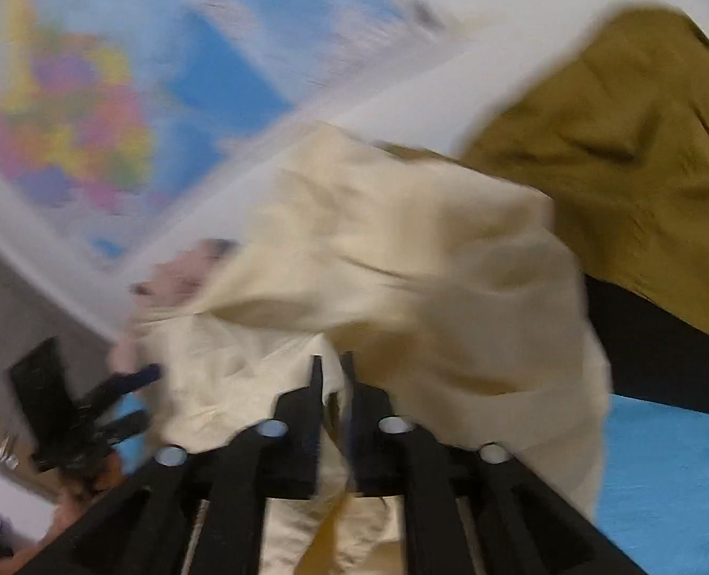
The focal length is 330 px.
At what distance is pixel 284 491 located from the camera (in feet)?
0.209

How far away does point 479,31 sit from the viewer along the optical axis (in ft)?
0.602

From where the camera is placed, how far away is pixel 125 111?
27.7 centimetres

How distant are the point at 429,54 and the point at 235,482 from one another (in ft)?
0.962

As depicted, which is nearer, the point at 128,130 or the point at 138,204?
the point at 128,130

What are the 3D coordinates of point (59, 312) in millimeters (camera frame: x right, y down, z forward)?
(-1252, 117, 959)

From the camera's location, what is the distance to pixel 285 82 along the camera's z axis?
0.251 meters

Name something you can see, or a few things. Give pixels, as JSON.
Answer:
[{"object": "cream coat", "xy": [408, 268]}, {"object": "olive garment", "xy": [620, 141]}]

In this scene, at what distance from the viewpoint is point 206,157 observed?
336mm

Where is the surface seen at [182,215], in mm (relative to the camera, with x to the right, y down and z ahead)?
(-257, -108, 433)

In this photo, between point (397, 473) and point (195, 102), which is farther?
point (195, 102)

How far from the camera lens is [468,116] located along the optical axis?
0.253 meters

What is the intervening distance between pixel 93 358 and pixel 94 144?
1.164 metres

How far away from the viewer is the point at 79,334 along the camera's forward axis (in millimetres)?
1014

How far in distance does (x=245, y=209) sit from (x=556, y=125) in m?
0.366

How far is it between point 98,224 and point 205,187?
1.085 ft

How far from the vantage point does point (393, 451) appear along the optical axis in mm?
72
